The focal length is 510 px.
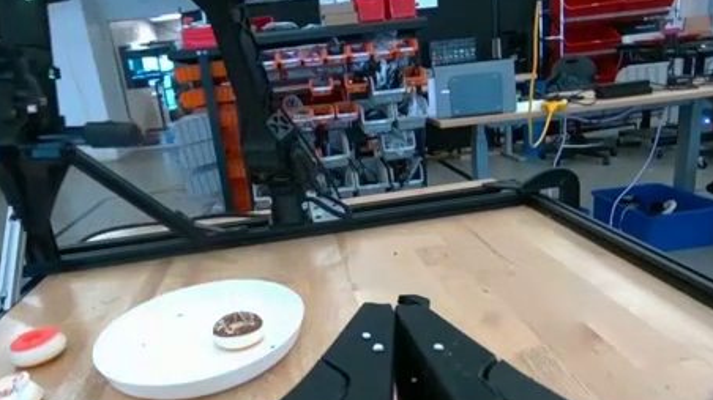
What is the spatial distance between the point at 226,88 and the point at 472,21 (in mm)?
2078

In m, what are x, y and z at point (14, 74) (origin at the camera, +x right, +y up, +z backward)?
(-0.261, 0.096, -0.383)

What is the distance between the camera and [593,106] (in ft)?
6.960

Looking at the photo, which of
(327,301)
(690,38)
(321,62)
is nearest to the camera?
(327,301)

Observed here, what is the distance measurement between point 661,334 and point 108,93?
472.4 centimetres

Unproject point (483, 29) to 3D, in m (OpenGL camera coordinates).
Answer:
(0.871, 1.176, -3.600)

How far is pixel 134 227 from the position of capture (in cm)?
81.7

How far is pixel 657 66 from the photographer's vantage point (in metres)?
2.493

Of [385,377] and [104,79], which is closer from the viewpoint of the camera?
[385,377]

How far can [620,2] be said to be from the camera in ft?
11.620

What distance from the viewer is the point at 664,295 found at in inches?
18.79

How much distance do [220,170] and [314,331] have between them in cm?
189.4

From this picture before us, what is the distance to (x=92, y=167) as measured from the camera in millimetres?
671

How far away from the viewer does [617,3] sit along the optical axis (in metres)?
3.540

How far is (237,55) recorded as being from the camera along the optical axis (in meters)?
0.653

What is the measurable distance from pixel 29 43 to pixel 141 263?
14.93 inches

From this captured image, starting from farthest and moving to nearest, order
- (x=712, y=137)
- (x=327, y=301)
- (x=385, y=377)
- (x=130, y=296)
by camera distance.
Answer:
1. (x=712, y=137)
2. (x=130, y=296)
3. (x=327, y=301)
4. (x=385, y=377)

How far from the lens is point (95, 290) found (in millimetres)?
628

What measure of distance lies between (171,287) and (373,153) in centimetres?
160.9

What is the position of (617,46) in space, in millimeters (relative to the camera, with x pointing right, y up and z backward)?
(1746, 1027, -3510)

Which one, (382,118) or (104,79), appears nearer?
(382,118)

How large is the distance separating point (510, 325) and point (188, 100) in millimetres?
2137

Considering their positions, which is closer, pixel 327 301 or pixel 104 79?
pixel 327 301
